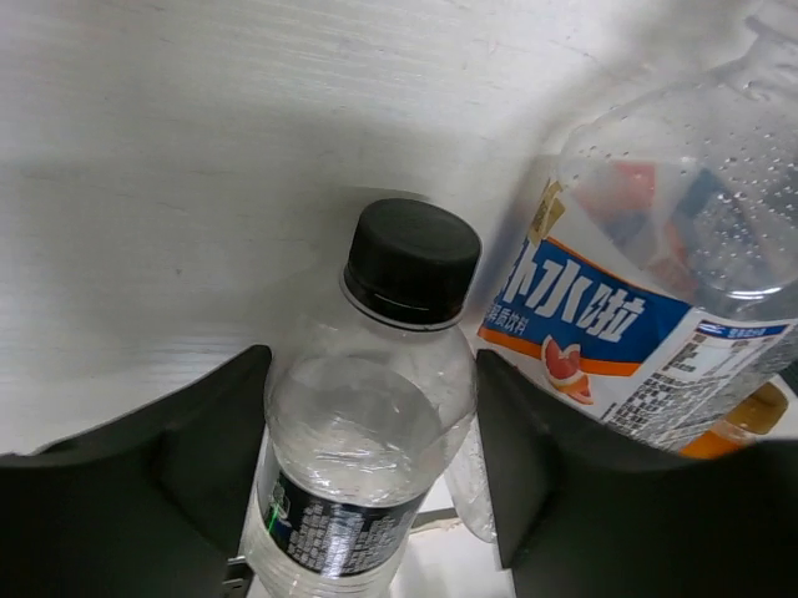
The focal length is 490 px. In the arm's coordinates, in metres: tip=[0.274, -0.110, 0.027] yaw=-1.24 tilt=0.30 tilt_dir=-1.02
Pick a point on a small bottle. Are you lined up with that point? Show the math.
Small bottle: pixel (362, 435)
Where the gripper would land: (371, 358)
Error right in the picture ≈ -0.010 m
Error up in the picture ≈ 0.016 m (as if seen from straight overhead; perspective puts the point's pixel below the landing spot)
Picture right, in the arm's axes = (cos(yaw), sin(yaw)) = (cos(-1.24), sin(-1.24)) = (0.325, -0.946)
Picture up, in the arm's axes = (-sin(yaw), cos(yaw)) = (0.946, 0.325)
Move = error right × picture right + error up × picture up = -0.010 × (0.325, -0.946) + 0.016 × (0.946, 0.325) = (0.012, 0.015) m
Target = tip + move = (0.274, -0.110) + (0.012, 0.015) = (0.286, -0.095) m
Distance to move = √(0.012² + 0.015²) = 0.019 m
Lined up (within 0.02 m)? 0.019 < 0.02, so yes
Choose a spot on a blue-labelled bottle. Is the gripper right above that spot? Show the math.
Blue-labelled bottle: pixel (624, 310)
Where the gripper would land: (371, 358)
Error right in the picture ≈ 0.047 m
Error up in the picture ≈ 0.044 m
Picture right, in the arm's axes = (cos(yaw), sin(yaw)) = (cos(-1.24), sin(-1.24)) = (0.325, -0.946)
Picture up, in the arm's axes = (-sin(yaw), cos(yaw)) = (0.946, 0.325)
Move = error right × picture right + error up × picture up = 0.047 × (0.325, -0.946) + 0.044 × (0.946, 0.325) = (0.057, -0.030) m
Target = tip + move = (0.274, -0.110) + (0.057, -0.030) = (0.331, -0.140) m
Distance to move = √(0.057² + (-0.030)²) = 0.064 m
Lined up (within 0.02 m)? 0.064 ≥ 0.02, so no
